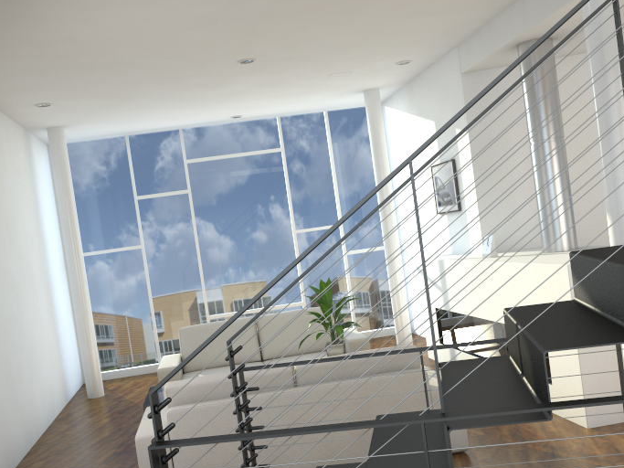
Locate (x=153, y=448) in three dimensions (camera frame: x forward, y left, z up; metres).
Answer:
(2.00, 0.40, -0.54)

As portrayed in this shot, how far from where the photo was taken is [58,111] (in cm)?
640

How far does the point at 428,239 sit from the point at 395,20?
281 cm

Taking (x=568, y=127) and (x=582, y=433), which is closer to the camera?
(x=582, y=433)

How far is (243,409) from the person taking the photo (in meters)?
3.05

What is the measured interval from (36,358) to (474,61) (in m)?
3.87

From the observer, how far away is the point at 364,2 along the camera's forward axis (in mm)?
4557

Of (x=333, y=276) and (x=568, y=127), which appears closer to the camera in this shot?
(x=568, y=127)

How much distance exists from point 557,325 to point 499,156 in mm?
3974

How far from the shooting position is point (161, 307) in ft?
26.9

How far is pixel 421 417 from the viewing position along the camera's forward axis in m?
1.94

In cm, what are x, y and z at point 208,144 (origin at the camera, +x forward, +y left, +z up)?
(830, 106, 91)

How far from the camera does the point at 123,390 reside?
7.24 metres

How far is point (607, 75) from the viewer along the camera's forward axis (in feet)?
11.3

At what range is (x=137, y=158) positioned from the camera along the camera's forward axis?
818 cm

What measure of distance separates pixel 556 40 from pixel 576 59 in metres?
0.72

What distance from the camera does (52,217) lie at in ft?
25.2

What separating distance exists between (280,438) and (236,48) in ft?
8.40

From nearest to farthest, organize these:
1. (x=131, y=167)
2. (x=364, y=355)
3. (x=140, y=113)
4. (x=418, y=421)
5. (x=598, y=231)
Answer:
(x=418, y=421)
(x=364, y=355)
(x=598, y=231)
(x=140, y=113)
(x=131, y=167)

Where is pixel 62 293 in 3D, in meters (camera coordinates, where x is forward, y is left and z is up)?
(7.58, 2.36, -0.57)

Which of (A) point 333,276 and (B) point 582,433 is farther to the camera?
(A) point 333,276

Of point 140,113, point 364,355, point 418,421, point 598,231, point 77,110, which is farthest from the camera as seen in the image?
point 140,113

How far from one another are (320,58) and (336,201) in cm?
276
